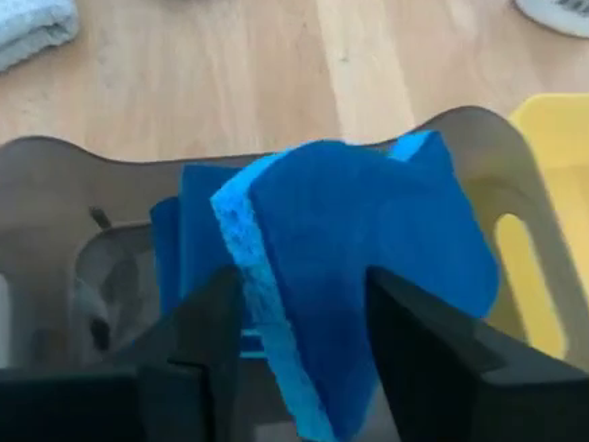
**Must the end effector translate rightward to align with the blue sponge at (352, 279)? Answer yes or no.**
Yes.

